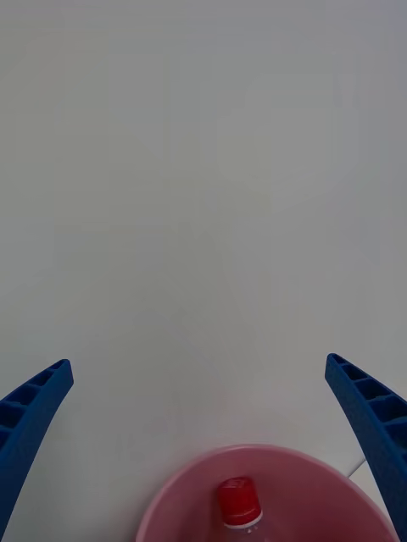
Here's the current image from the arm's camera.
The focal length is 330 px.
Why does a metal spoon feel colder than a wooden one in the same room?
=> Metal conducts heat away from your hand faster than wood does.
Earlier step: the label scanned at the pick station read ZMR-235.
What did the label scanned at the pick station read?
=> ZMR-235
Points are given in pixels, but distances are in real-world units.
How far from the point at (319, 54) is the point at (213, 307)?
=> About 23.0 cm apart.
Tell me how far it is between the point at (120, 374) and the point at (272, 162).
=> 19.5 cm
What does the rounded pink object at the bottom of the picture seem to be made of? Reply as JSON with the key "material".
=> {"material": "plastic"}
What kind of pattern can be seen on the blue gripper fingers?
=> They have a row of ribs with dark gaps between them.
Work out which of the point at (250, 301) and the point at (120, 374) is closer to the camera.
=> The point at (120, 374) is the nearer one.
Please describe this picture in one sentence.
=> Two blue gripper fingers reach in from the sides over a plain pale surface, with a pink round container at the bottom holding something clear with a red cap.
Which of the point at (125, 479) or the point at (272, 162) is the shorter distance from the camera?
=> The point at (125, 479), I think.
